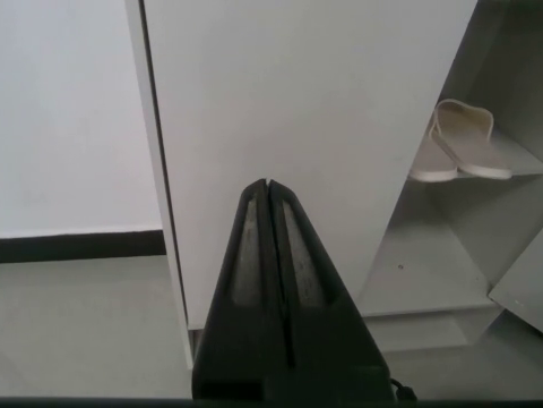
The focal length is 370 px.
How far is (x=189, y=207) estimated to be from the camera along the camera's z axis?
33.1cm

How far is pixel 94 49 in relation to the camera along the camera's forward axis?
0.486 meters

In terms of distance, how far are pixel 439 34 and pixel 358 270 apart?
0.872ft

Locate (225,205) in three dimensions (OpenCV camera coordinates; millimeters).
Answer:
(-42, 2, 338)

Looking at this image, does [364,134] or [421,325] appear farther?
[421,325]

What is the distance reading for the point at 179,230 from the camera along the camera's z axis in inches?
13.63

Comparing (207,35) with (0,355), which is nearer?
(207,35)

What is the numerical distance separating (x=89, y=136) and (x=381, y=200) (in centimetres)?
45.2

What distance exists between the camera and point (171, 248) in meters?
0.358

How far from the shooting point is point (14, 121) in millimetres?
533

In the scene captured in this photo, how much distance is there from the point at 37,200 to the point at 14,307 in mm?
206

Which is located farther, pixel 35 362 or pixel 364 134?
pixel 35 362

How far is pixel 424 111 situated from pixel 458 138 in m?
0.222

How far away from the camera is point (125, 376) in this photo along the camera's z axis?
0.577 metres

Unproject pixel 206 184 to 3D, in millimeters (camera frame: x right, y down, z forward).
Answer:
(-57, -17, 317)

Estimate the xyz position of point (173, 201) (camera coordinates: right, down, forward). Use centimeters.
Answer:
(-8.7, -0.3, 32.1)

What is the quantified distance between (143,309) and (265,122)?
506 millimetres

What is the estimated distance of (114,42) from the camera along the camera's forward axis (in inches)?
19.08

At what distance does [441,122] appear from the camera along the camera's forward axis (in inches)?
20.50

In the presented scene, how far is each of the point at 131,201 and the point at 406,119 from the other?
0.511m

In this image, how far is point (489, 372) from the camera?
646mm
